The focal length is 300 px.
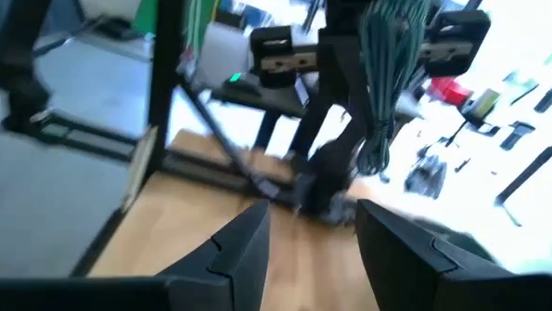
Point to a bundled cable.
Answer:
[387,57]

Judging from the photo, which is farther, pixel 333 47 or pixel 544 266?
pixel 544 266

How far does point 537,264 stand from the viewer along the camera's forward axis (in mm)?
2304

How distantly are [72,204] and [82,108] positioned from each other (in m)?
0.926

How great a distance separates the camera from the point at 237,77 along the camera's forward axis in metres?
0.907

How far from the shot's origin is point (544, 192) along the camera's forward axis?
10.774 ft

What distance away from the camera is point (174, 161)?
656 mm

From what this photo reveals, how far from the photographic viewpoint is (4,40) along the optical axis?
51.3 cm

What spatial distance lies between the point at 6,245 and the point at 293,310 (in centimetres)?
132.5

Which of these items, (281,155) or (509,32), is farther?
(509,32)

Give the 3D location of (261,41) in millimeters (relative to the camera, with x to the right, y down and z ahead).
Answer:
(-11, -90, 239)

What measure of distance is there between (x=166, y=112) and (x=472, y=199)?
3167mm

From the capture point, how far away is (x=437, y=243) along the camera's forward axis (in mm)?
70

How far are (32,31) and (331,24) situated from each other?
544 mm

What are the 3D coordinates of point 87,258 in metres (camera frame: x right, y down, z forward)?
(-0.280, 0.154, 0.455)

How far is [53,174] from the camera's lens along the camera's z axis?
1.563 m

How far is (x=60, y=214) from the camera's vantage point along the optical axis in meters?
1.399
